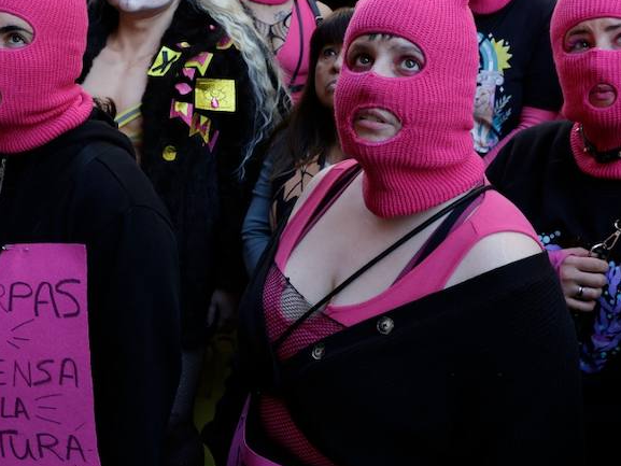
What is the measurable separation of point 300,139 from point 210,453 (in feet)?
3.87

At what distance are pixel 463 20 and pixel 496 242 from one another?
413 mm

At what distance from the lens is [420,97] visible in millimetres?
1714

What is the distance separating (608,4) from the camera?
224cm

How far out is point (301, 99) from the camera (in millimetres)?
2914

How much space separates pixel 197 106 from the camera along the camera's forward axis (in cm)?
287

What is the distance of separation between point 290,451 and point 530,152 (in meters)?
1.05

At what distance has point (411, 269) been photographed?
1722 millimetres

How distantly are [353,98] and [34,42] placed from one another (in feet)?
2.52

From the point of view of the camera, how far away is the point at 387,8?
5.71ft

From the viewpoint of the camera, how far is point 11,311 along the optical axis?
6.63ft

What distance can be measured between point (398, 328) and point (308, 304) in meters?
0.21

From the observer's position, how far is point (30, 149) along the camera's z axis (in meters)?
2.08

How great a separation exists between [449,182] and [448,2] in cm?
33

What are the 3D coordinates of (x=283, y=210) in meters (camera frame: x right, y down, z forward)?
(-0.08, -0.07, 2.70)

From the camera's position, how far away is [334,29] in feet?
9.38

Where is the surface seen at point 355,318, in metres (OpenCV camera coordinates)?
(0.08, 0.15, 1.73)

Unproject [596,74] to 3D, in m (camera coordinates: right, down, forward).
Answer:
(0.64, -0.36, 2.22)
